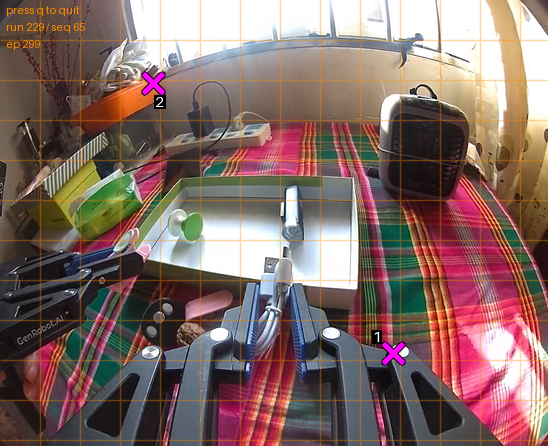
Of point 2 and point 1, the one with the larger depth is point 2.
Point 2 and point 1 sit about 71.9 cm from each other.
